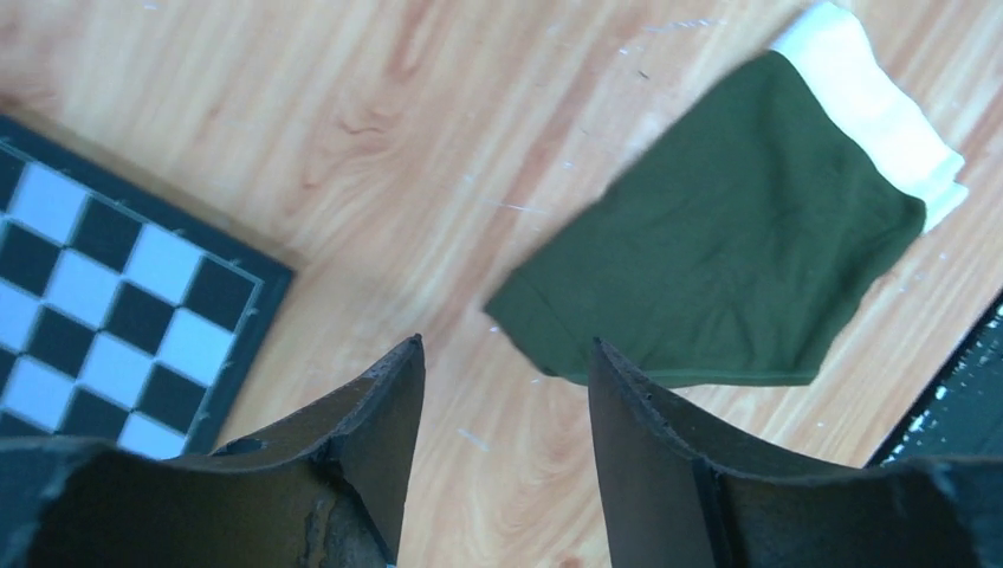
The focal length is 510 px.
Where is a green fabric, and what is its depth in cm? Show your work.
Location: (716, 266)
Opposite edges: (625, 173), (813, 376)
Span in pixels = √((813 − 625)² + (376 − 173)²) = 277 px
True span ≈ 15.3 cm
Depth = focal length × true span ÷ span in pixels = 510 × 15.3 ÷ 277 = 28.2 cm
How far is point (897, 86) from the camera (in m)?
0.280
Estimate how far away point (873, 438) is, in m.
0.307
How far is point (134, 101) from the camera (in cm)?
29.6
